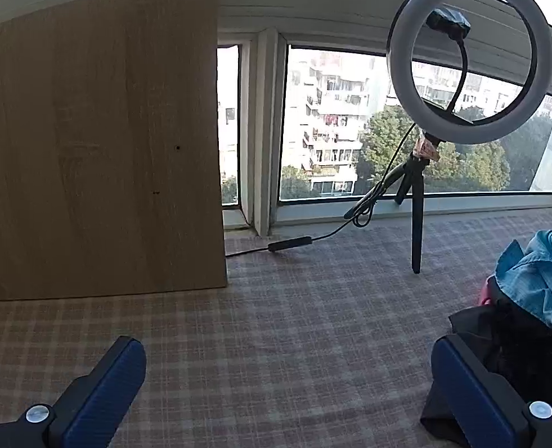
Q: How far off is the wooden board @ (68, 148) from whoever took this picture, in centimeters?
A: 33.4
Q: In this picture, how far from the camera is the spot at (281, 151), in centimeters?
A: 50.8
Q: I'd like the distance from the camera to the small tripod @ (417, 216). Use centimeters.
A: 47.3
Q: Please report the distance between the lens and the spot at (367, 378). Use centimeters.
A: 33.7
Q: Given the spot at (314, 141) and the spot at (540, 286), return the one farther from the camera.
A: spot at (314, 141)
Q: camera to the spot at (272, 244) distance pls
Use centimeters.
A: 50.9
Q: What distance is the spot at (212, 95) from the camera at, in centimeters?
A: 34.7
